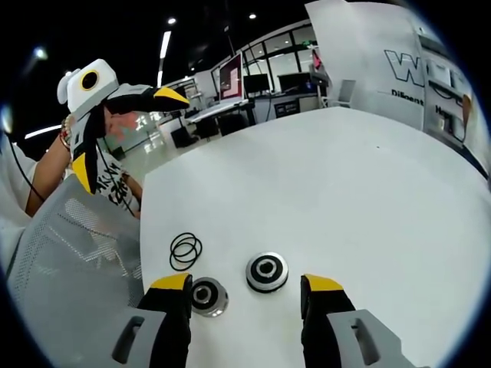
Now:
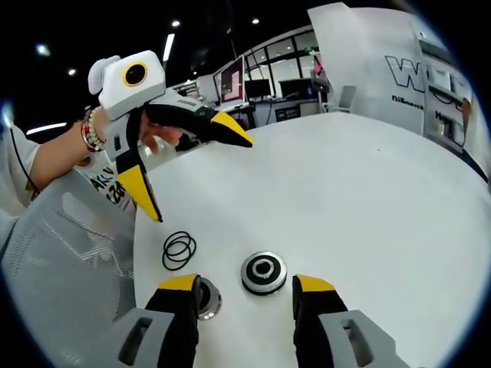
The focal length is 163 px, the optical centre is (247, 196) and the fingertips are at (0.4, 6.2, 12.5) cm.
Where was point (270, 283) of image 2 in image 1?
[273, 282]
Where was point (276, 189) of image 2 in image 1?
[276, 188]
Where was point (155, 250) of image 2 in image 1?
[162, 251]
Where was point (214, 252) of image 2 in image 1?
[219, 252]
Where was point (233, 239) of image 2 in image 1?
[237, 239]
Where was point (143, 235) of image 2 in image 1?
[149, 236]
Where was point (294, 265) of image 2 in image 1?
[295, 264]
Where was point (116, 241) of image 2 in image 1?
[119, 240]
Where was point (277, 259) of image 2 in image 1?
[279, 259]
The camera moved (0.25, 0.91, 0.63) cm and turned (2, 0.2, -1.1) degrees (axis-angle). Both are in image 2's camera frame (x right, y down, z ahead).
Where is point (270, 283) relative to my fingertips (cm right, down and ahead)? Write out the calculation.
Match in image 1: (273, 282)
Lens distortion: too large to triangulate
Depth ≈ 12.2 cm
Right of the camera ≈ 1.9 cm
Down from the camera ≈ 7.3 cm
Offset = (right, down, depth) - fingertips = (1.9, 7.3, 12.2) - (0.4, 6.2, 12.5) = (1.5, 1.1, -0.3) cm
If I closed now, would that point be between the fingertips? maybe
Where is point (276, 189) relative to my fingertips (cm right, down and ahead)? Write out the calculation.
Match in image 1: (276, 188)
Lens distortion: small
With the camera's turn undone = (276, 188) rotated by (-2, -0.2, 1.1) degrees = (275, 194)
Parallax in y = 194 - 189 = 5 px, too small to triangulate
Depth ≈ 26.4 cm
Right of the camera = (x - centre x) × depth / focal length = (276 - 247) × 26.4 / 163 = 4.7 cm
Down from the camera = (y - centre y) × depth / focal length = (189 - 196) × 26.4 / 163 = -1.1 cm
Offset = (right, down, depth) - fingertips = (4.7, -1.1, 26.4) - (0.4, 6.2, 12.5) = (4.3, -7.3, 13.9) cm
If I closed now, would that point be between the fingertips? no
